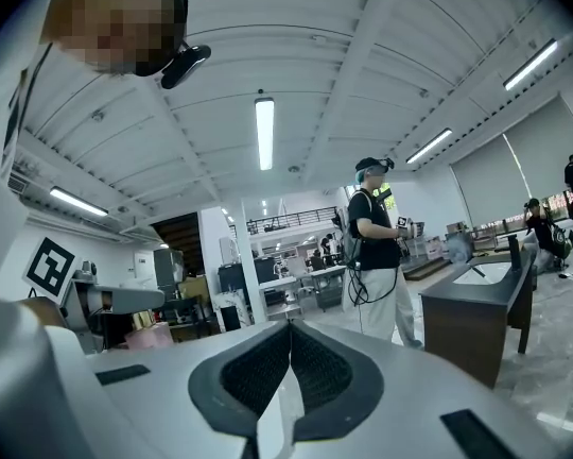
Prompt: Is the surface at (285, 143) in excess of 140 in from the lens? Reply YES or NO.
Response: NO

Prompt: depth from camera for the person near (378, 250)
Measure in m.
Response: 0.950 m

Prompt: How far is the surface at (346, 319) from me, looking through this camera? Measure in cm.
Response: 222.1 cm

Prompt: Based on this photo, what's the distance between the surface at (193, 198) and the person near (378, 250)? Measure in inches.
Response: 140.8 in

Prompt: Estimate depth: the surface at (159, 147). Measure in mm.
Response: 1767 mm

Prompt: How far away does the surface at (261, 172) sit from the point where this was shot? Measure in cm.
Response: 309.7 cm

